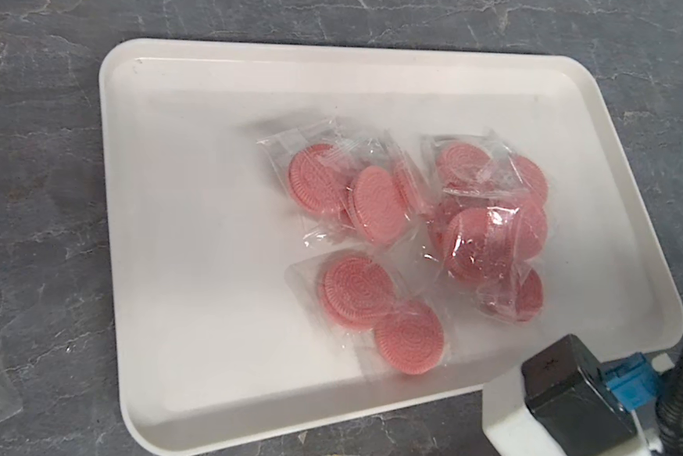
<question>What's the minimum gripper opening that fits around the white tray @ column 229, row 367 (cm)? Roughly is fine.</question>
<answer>Around 23 centimetres</answer>
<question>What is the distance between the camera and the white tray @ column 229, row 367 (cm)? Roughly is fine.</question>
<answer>Around 29 centimetres</answer>
